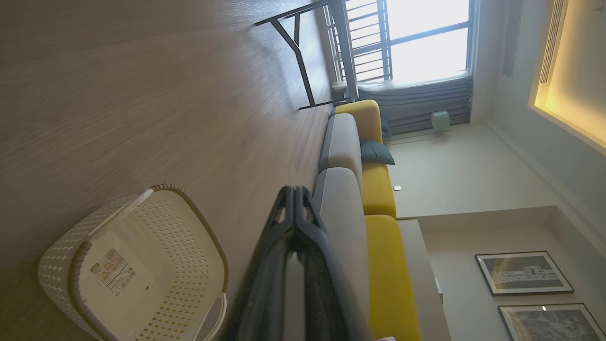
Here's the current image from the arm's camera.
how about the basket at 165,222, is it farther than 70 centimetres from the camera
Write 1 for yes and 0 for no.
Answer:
0
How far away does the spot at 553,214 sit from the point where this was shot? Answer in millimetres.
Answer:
about 2001 millimetres
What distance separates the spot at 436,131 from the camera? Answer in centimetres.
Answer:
about 345.0 centimetres
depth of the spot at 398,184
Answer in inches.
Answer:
about 109.4 inches
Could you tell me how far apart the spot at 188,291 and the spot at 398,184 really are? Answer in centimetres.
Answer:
about 267.9 centimetres
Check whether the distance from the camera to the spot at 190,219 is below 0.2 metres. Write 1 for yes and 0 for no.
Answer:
0
